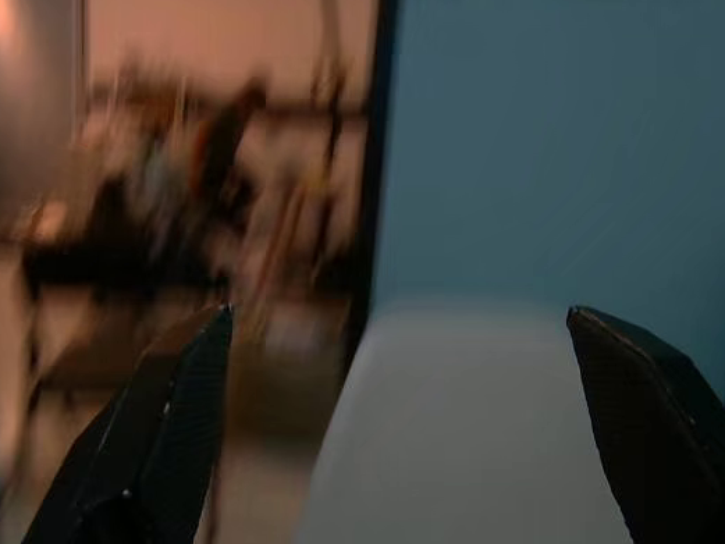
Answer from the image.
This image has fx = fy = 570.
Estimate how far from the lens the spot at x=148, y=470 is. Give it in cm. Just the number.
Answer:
7.0
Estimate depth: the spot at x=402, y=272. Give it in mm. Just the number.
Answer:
655
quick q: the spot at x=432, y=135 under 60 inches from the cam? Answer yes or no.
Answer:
Yes
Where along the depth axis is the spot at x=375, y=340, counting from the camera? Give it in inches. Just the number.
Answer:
23.7
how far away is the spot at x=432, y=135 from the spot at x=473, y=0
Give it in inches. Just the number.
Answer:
5.6
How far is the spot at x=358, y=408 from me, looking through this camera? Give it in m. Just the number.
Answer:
0.581
